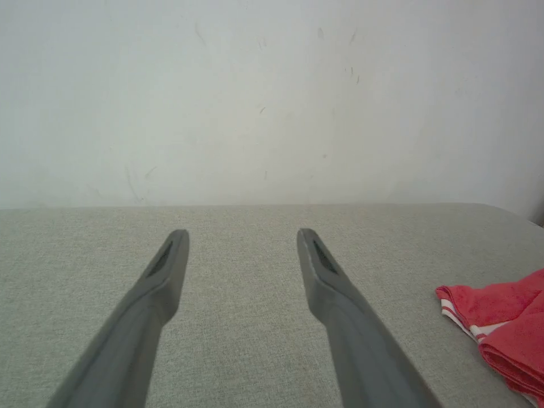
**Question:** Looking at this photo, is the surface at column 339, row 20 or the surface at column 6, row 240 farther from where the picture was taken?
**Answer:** surface at column 339, row 20

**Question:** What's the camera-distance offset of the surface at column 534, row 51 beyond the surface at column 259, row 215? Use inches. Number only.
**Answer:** 9.4

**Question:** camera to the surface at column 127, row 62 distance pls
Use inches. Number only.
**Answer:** 15.9

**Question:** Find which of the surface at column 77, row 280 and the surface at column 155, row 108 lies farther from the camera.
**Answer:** surface at column 155, row 108

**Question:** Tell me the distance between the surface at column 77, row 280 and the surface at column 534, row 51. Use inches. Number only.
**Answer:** 38.1

